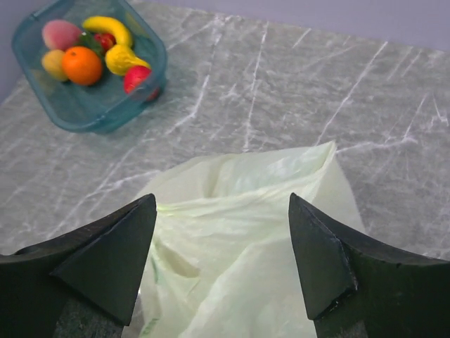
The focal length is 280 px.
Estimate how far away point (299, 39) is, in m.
0.56
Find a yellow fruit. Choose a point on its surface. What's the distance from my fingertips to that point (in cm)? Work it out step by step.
Where the fingertips would meet: at (220, 202), depth ≈ 14.9 cm
Yellow fruit: at (52, 60), depth ≈ 58.4 cm
Ahead = object depth − fingertip depth = 58.4 − 14.9 = 43.5 cm
Right of the fingertips ≈ -37.6 cm
Down from the fingertips ≈ -24.8 cm
Total distance = √(ahead² + right² + down²) = √(43.5² + (-37.6)² + (-24.8)²) = 62.6 cm
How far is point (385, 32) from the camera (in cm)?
52.0
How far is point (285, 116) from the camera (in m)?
0.51
